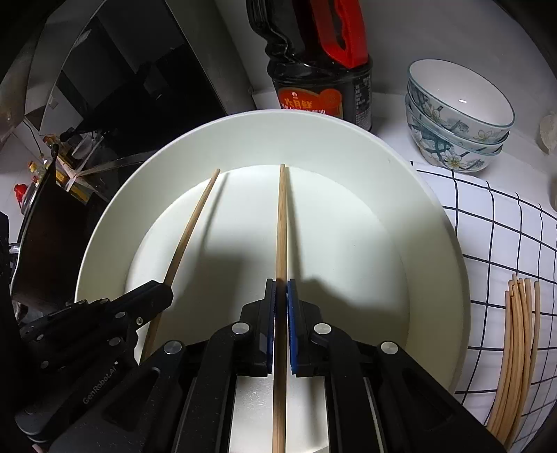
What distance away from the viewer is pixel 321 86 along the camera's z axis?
14.0 cm

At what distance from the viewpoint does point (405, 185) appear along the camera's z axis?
0.334 feet

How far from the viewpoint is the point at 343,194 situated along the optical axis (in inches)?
6.41

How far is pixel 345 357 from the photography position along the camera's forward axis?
0.206 ft

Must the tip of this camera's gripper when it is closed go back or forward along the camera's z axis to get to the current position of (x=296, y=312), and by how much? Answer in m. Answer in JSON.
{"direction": "back", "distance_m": 0.039}

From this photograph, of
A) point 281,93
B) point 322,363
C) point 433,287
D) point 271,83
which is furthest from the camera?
point 271,83

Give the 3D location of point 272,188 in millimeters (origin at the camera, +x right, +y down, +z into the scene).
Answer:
(-6, -42, 183)

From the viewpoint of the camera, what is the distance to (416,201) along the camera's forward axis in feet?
0.32

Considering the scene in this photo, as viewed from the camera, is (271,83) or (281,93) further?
(271,83)

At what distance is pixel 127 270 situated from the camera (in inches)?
7.53

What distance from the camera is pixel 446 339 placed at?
6.9cm

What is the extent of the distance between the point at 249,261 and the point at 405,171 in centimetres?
12.3

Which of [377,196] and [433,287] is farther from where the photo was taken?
[377,196]

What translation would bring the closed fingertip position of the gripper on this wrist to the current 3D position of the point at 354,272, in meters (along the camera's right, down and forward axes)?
(0.049, -0.013, 0.009)

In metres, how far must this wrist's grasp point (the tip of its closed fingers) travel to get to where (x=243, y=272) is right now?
0.04

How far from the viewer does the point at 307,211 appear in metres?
0.17

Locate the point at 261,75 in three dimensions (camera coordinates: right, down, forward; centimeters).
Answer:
(-2.7, -23.2, 24.1)

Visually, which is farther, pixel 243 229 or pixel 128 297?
pixel 243 229

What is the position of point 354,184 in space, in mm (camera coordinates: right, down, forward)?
(56, -40, 152)

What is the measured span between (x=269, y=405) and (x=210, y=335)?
0.07 metres

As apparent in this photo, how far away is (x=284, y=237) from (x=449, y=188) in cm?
16.0

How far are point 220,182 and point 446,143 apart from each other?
21.7 centimetres

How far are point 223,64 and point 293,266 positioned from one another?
0.25 metres

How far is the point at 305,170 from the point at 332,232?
2.48 inches

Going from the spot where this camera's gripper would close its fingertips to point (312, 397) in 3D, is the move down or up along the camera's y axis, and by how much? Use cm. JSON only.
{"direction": "down", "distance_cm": 6.6}

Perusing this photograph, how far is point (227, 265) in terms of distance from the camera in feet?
0.54

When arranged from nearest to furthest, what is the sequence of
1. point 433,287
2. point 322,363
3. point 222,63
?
point 322,363 < point 433,287 < point 222,63
